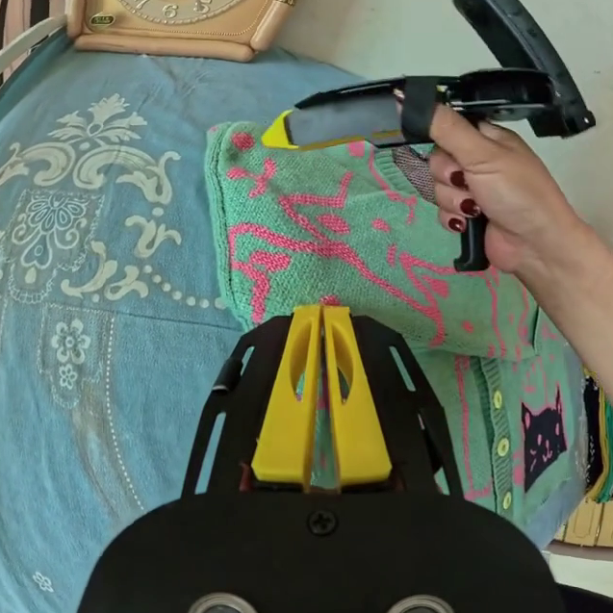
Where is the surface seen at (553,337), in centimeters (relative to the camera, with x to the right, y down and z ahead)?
(51.9, 6.0, 41.8)

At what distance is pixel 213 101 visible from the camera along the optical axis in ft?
0.984

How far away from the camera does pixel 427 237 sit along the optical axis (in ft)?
0.954

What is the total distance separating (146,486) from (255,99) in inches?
18.68

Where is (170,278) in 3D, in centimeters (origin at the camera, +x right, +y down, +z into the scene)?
(-12.1, -2.5, 22.5)

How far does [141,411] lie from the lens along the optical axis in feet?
0.606

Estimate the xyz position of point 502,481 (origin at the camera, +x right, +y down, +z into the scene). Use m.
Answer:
(0.271, 0.243, 0.264)

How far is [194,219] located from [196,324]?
105 mm

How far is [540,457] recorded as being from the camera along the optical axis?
1.043 feet

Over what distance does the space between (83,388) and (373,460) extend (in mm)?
230

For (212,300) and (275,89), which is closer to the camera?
(212,300)

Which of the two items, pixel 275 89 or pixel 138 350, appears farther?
pixel 275 89

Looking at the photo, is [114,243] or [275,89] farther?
[275,89]

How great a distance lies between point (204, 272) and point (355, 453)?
8.45 inches

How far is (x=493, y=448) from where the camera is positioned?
272mm

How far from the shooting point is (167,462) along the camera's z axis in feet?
0.585

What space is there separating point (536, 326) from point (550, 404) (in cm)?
17.2

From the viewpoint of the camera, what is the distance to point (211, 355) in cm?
21.8

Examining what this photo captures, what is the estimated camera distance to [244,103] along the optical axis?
1.043 ft

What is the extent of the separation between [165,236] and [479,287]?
36.0 centimetres

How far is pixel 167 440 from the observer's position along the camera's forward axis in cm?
18.5
